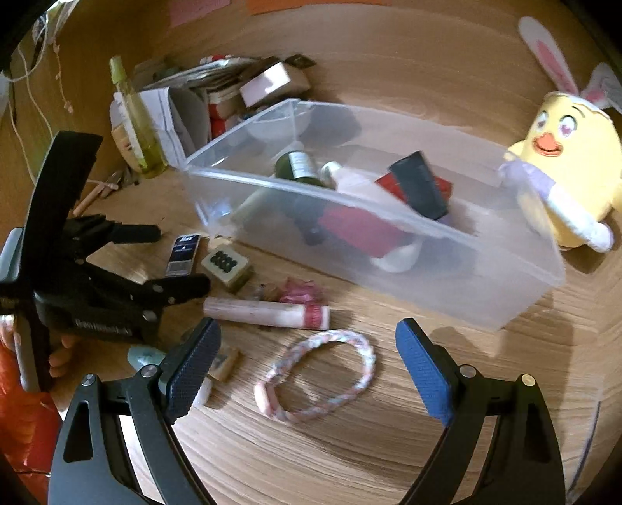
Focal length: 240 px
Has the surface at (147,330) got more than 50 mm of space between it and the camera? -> Yes.
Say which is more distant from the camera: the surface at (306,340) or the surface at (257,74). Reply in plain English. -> The surface at (257,74).
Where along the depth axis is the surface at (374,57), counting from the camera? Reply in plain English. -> Roughly 224 mm from the viewpoint.
